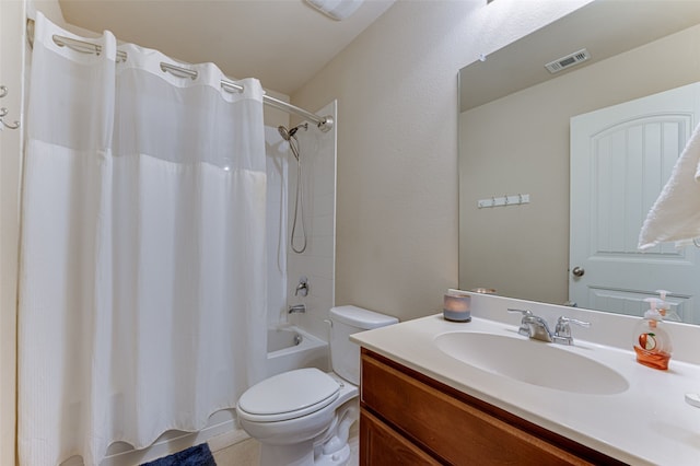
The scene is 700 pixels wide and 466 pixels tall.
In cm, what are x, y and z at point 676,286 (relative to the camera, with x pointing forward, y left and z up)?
(75, -88, -14)

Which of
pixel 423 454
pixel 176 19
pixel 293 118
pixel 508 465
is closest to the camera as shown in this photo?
pixel 508 465

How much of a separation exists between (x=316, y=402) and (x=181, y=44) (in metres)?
2.29

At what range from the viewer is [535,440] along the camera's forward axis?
0.50 meters

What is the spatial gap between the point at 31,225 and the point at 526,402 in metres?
1.74

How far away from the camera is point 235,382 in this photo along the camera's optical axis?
1.57 metres

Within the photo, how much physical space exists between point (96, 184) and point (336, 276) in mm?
1340

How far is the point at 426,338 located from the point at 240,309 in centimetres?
112

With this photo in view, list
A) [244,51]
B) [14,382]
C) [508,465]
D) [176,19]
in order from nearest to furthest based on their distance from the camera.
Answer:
[508,465] → [14,382] → [176,19] → [244,51]

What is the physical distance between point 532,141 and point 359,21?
1.26 m

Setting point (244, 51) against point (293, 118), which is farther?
point (293, 118)

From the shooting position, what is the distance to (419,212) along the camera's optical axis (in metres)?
1.38

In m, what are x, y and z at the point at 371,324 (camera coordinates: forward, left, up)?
(1.38, -0.11, -0.45)

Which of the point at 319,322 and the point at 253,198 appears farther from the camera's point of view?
the point at 319,322

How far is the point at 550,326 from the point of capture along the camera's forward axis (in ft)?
3.02

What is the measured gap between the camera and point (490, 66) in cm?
112

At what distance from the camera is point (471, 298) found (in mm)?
1138

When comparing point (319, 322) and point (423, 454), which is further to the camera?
point (319, 322)

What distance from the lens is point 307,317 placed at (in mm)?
2197

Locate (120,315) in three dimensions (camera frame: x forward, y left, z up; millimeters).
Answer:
(1306, 1072, -387)

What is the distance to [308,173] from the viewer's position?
226 cm

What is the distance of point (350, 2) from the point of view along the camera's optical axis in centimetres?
149

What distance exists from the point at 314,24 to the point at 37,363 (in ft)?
6.96
